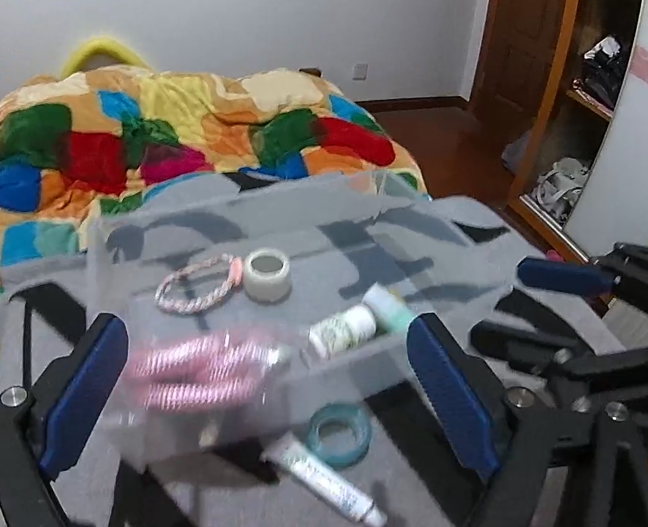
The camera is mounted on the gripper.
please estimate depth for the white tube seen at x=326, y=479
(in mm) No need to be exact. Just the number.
191
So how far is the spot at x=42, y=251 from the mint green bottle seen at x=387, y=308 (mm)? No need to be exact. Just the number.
470
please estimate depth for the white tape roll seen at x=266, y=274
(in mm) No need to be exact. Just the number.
306
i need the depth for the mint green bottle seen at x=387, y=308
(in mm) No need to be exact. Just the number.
273
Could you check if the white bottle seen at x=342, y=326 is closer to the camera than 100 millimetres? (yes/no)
No.
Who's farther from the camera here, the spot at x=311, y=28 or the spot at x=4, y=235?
spot at x=311, y=28
